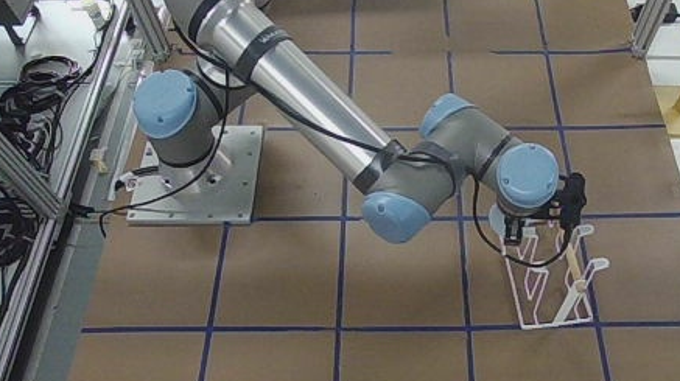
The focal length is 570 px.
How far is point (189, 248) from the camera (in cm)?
115.0
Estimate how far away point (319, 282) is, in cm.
111.2
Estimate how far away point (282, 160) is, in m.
1.26
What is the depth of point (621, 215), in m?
1.18
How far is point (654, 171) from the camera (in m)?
1.23
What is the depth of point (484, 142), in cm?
73.3
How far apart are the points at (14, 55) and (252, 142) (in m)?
1.71
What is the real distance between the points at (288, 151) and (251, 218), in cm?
18.4
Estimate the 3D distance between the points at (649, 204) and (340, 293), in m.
0.66
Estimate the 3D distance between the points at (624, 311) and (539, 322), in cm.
16.4
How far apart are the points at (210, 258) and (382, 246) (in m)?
0.34
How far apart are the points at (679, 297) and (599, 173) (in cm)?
30.8
